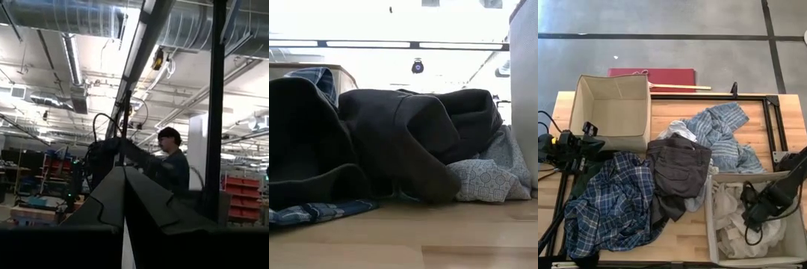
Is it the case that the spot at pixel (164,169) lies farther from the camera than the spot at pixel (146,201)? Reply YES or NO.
YES

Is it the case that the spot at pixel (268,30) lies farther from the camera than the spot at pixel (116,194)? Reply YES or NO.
YES

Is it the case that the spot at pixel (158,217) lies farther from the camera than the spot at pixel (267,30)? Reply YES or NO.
NO

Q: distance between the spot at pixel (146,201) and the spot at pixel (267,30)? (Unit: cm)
235.4

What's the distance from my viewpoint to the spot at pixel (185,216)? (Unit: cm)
6.4

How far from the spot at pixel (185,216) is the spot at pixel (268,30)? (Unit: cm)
236.3

